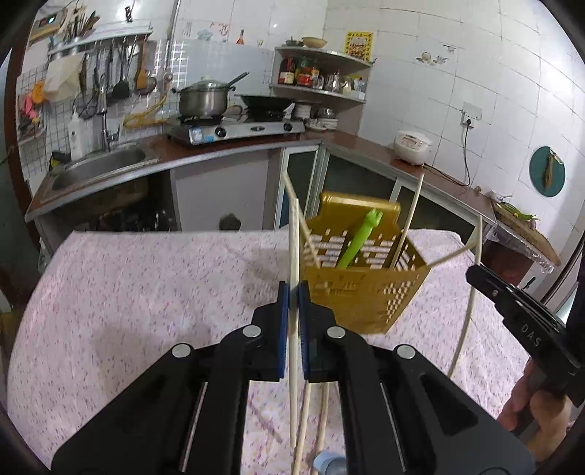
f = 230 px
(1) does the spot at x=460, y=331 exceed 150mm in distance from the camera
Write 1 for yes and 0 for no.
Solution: 1
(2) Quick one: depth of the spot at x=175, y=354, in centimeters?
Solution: It's about 6.0cm away.
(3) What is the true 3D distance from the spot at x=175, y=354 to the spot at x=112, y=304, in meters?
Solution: roughly 0.295m
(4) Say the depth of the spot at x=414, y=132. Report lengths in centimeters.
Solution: 116.6cm.
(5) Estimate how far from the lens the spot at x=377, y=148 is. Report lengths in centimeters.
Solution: Its depth is about 142.5cm.
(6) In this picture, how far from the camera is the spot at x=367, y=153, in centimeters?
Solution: Around 121.5cm.
